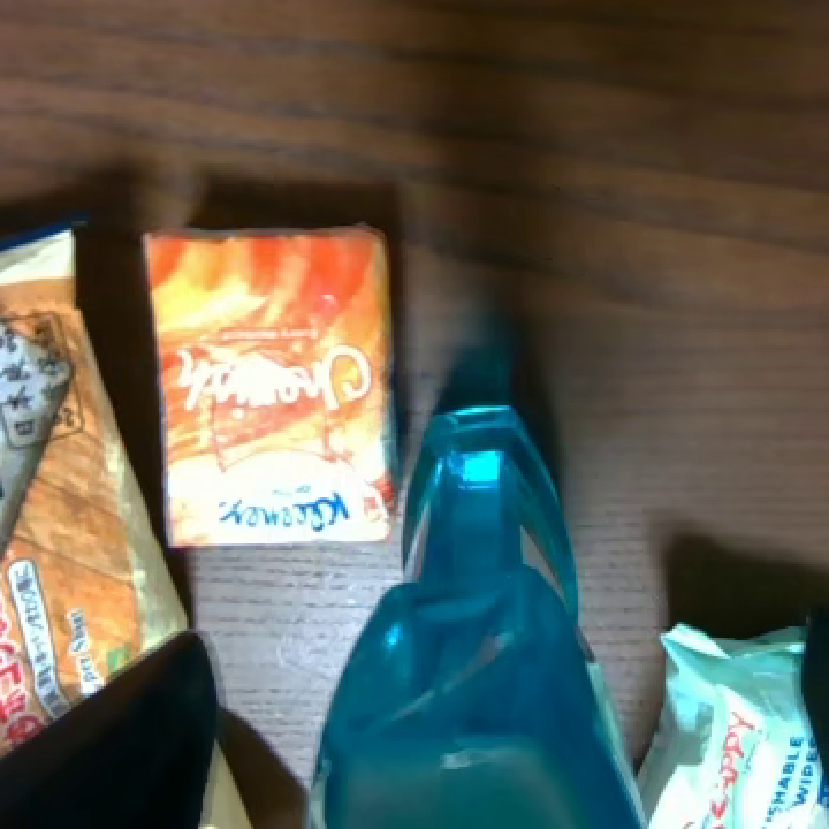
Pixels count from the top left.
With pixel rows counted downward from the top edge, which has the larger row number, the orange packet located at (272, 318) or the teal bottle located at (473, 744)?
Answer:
the teal bottle
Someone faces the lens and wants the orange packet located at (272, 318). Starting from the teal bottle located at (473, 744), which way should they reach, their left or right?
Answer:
right
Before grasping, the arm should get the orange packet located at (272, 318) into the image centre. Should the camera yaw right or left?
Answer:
left
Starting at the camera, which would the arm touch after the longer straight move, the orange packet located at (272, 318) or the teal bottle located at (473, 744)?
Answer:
the orange packet
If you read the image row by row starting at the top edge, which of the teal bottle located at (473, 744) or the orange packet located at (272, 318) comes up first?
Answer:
the orange packet
